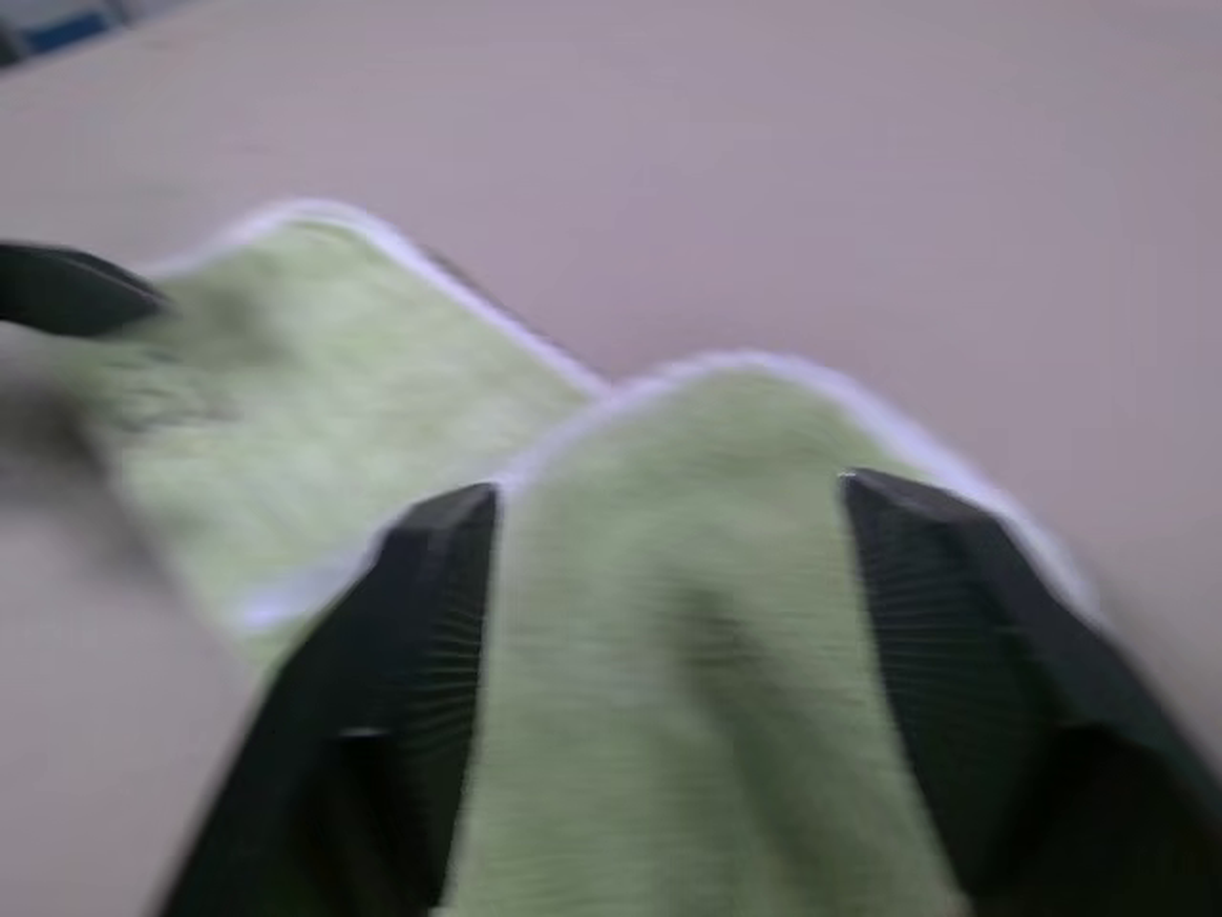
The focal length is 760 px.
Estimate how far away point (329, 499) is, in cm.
21.9
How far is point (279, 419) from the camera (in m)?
0.245
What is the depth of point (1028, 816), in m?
0.065
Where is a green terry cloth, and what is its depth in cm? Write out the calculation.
Position in the image: (325, 383)
Edges: (140, 520), (445, 271)
Size in the image = sqrt((445 - 140)^2 + (520 - 271)^2) = 394 px
Actual size: about 13.4 cm
Distance = focal length * actual size / size in the image = 760 * 13.4 / 394 = 25.8 cm
